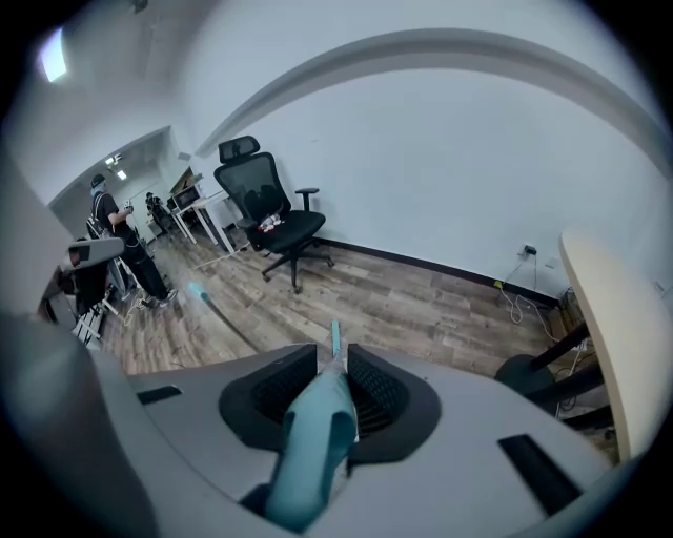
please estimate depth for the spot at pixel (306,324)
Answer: roughly 1043 millimetres
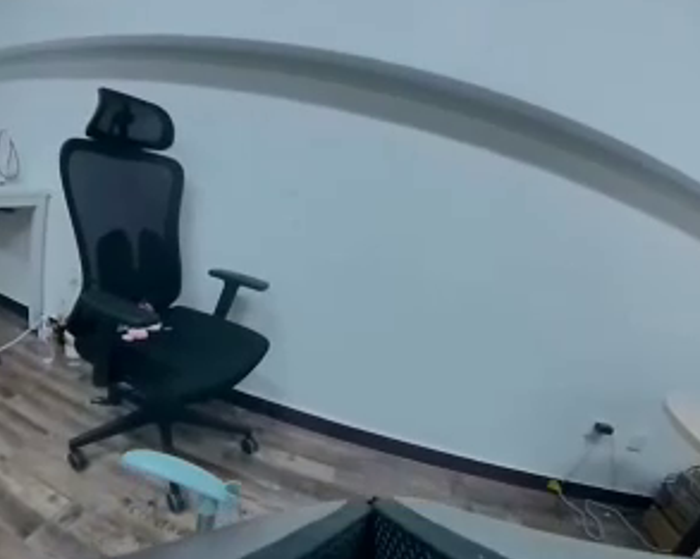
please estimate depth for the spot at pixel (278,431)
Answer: roughly 1489 millimetres
